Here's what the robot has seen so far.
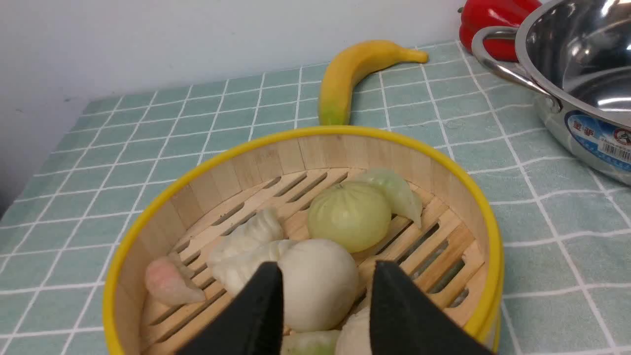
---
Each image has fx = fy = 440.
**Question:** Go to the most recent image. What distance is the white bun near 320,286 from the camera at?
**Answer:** 0.216 meters

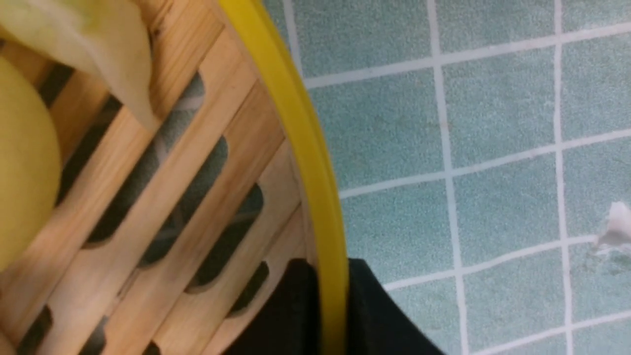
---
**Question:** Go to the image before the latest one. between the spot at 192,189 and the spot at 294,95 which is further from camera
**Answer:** the spot at 294,95

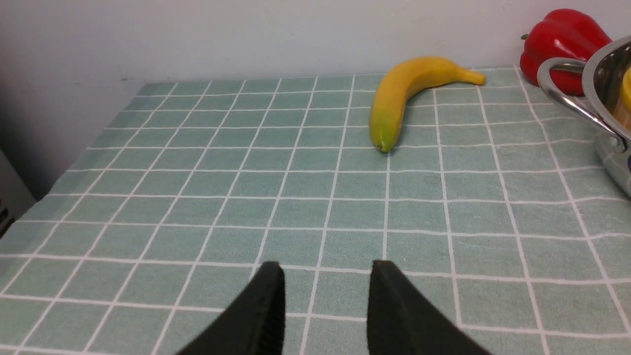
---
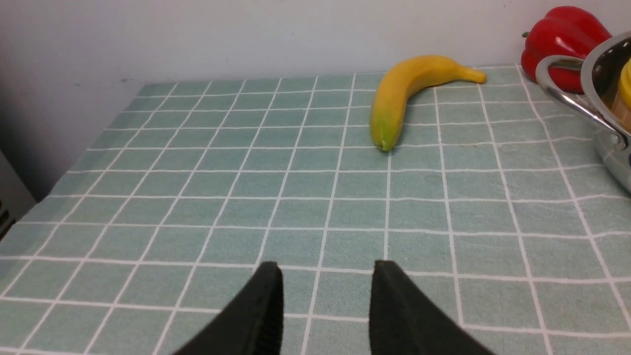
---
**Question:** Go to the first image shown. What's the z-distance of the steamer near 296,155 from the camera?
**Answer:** 0.353 meters

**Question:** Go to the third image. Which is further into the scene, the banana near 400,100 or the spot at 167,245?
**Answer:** the banana near 400,100

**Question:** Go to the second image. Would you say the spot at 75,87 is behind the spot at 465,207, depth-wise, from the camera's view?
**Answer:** no

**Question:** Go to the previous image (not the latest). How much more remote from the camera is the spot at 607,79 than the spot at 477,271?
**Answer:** 0.077 meters

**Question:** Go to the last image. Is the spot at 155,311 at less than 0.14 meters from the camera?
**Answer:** no

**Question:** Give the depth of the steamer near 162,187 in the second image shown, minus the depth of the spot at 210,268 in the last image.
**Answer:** -0.214 meters

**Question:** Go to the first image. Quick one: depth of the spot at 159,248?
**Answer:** 0.305 meters

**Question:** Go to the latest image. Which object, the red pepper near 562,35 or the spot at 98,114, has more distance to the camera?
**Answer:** the spot at 98,114

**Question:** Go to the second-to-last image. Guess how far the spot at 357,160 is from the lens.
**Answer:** 0.412 meters

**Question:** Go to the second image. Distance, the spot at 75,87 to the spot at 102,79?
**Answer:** 0.015 meters

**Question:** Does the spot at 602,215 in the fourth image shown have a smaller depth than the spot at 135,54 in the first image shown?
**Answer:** yes

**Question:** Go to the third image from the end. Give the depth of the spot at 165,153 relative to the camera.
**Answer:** 0.116 meters

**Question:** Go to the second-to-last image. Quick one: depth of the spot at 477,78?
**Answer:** 0.493 meters

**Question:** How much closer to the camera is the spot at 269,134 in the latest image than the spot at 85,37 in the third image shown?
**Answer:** 0.095 meters

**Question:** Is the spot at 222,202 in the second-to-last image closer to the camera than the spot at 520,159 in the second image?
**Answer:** no

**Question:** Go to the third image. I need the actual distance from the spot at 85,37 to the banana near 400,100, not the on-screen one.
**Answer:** 0.403 meters

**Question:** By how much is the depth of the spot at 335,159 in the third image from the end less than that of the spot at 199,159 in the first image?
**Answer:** 0.287 meters

